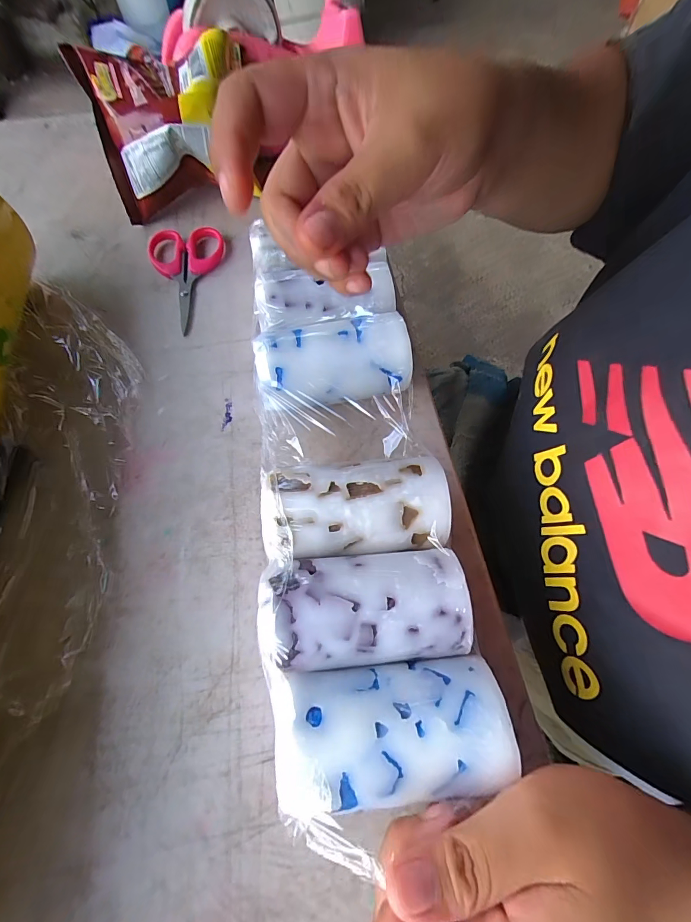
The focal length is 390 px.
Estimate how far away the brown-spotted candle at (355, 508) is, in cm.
21.4
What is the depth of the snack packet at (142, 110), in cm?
31.0
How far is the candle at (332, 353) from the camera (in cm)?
25.1
